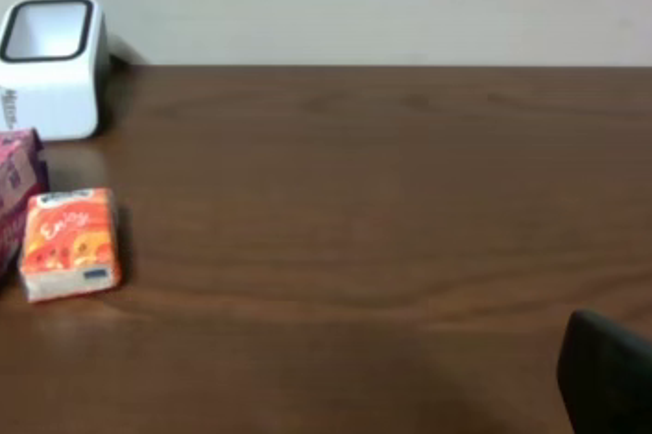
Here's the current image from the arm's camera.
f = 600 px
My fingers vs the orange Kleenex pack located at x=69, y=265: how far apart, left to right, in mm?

left 96 millimetres

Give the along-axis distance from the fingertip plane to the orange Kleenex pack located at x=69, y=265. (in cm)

approx. 19.7 centimetres

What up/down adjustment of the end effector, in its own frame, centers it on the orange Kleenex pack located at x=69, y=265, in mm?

down 115 millimetres

